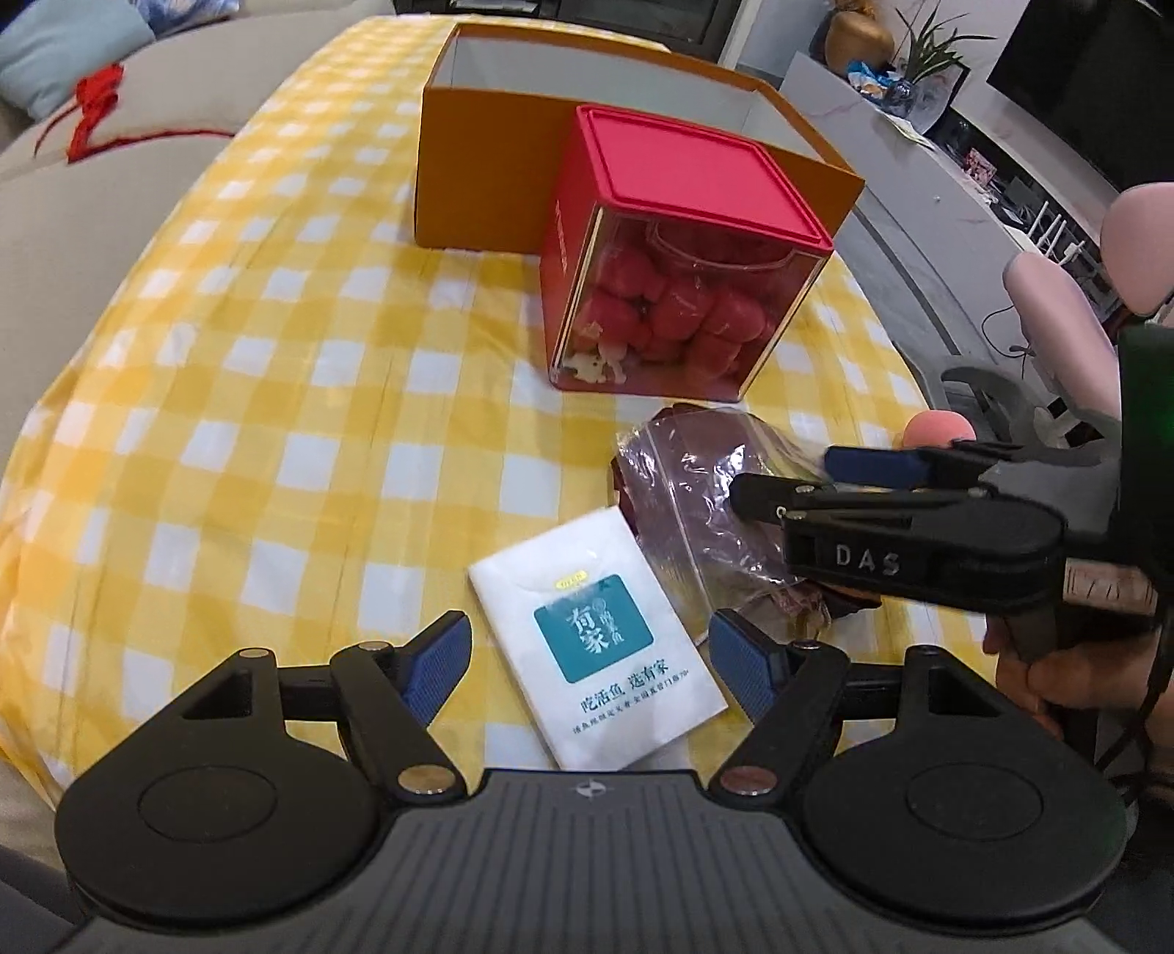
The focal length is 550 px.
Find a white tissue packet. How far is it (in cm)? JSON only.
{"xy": [599, 650], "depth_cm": 20.4}
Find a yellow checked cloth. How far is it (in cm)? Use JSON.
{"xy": [221, 411], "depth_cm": 23.4}
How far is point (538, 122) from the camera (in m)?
0.256
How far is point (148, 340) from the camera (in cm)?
24.2
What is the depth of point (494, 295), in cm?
31.3
